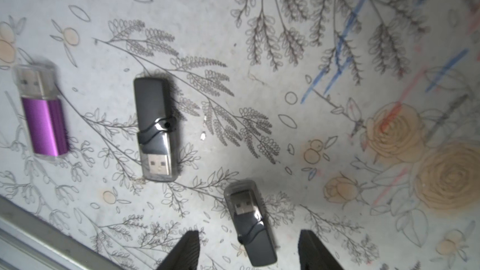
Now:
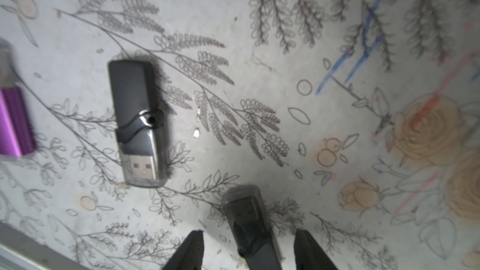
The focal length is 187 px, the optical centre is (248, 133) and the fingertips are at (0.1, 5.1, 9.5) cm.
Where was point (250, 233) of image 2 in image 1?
[248, 223]
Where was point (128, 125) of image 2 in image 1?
[148, 129]
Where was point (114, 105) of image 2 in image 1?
[137, 113]
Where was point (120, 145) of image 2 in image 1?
[140, 146]
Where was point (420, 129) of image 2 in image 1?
[388, 131]
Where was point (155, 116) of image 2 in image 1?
[170, 122]
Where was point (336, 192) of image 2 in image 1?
[321, 186]
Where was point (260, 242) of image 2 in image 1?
[256, 230]
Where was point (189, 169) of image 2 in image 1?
[196, 167]
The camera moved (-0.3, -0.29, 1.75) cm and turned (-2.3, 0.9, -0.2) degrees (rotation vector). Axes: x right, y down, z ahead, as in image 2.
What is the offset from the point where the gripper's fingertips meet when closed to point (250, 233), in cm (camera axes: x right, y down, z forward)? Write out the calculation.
In image 1: (248, 223)
Lens distortion: small
Without the rotation = (248, 223) rotated by (2.3, -0.9, 0.2) degrees = (245, 214)
Disparity in y = 214 − 233 = -19 px
Pixels from centre = 214 − 133 = 81 px
Depth = (focal length × move down − pixels from centre × move ahead) ÷ disparity = (187 × (-0.29) − 81 × 1.75) ÷ (-19) = (-54.23 − 141.75) ÷ (-19) = -195.98 ÷ (-19) = 10.3 cm
Right of the camera ≈ 0.1 cm
Down from the camera ≈ 5.1 cm
From the fingertips = (right, down, depth) − fingertips = (0.1, 5.1, 10.3) − (0.1, 5.1, 9.5) = (0.0, 0.0, 0.8) cm
Would closing now pinch that exact spot? maybe
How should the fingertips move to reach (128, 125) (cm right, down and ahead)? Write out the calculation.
In image 1: (148, 129)
Lens distortion: small
Without the rotation = (148, 129) rotated by (2.3, -0.9, 0.2) degrees = (144, 121)
Disparity in x = 144 − 128 = 16 px
Pixels from centre = 144 − 248 = -104 px
Depth = (focal length × move right − pixels from centre × move ahead) ÷ disparity = (187 × (-0.3) − (-104) × 1.75) ÷ 16 = (-56.1 − (-182)) ÷ 16 = 125.9 ÷ 16 = 7.9 cm
Right of the camera = (x − centre x) × depth ÷ focal length = (128 − 248) × 7.9 ÷ 187 = -5.1 cm
Down from the camera = (y − centre y) × depth ÷ focal length = (125 − 133) × 7.9 ÷ 187 = -0.3 cm
From the fingertips = (right, down, depth) − fingertips = (-5.1, -0.3, 7.9) − (0.1, 5.1, 9.5) = (-5.2, -5.4, -1.6) cm
Would closing now pinch that exact spot? no
